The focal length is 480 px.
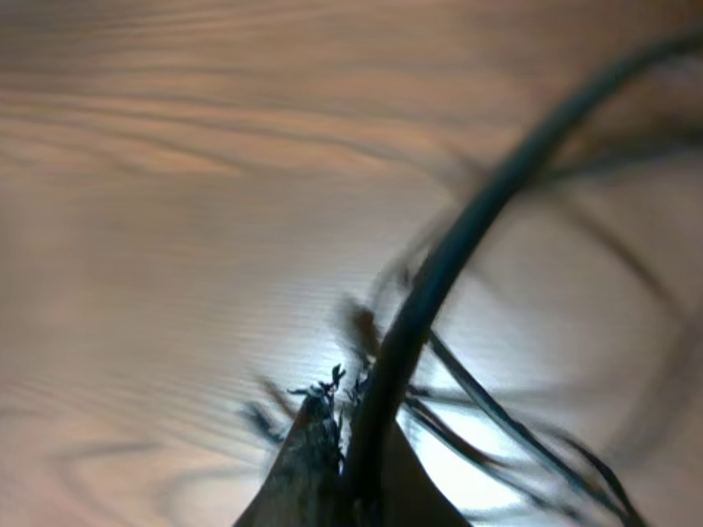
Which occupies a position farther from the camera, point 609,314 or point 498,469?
point 498,469

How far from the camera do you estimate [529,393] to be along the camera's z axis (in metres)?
0.234

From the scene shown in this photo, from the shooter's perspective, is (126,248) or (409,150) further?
(126,248)

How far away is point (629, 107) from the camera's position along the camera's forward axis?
20.7 centimetres

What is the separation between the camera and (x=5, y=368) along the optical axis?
1.162ft

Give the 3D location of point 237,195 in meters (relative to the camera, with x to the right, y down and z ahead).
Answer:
(-0.066, -0.039, 0.272)

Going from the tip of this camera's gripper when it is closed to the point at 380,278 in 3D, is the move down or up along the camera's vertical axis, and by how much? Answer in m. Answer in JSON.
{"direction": "up", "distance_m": 0.026}

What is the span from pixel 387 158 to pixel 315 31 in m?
0.078

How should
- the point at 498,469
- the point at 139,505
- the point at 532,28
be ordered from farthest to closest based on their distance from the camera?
1. the point at 139,505
2. the point at 498,469
3. the point at 532,28

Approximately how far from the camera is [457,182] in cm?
23.3

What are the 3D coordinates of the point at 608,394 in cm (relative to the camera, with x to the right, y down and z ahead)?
(11.8, 6.0, 22.3)

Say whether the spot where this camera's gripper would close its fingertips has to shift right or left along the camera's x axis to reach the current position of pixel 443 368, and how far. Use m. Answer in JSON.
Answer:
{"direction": "right", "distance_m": 0.051}

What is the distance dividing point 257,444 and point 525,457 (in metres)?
0.152

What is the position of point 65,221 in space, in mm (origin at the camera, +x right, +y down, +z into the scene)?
(-198, -29, 317)

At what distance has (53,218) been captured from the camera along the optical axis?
1.050 ft

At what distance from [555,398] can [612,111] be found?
13.3 cm

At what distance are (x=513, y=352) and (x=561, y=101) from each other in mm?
118

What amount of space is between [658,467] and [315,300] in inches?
7.07

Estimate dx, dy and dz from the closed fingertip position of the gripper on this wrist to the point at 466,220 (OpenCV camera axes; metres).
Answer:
(0.060, -0.055, 0.139)

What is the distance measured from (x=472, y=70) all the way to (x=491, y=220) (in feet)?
0.232

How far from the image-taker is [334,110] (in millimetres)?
248

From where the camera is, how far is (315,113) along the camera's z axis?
251 millimetres

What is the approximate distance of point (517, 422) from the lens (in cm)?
23.7

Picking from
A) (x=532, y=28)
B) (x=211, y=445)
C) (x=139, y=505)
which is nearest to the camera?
(x=532, y=28)

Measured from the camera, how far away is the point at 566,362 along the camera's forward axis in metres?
0.227

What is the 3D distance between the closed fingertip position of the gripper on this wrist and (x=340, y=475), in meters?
0.029

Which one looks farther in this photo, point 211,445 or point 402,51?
point 211,445
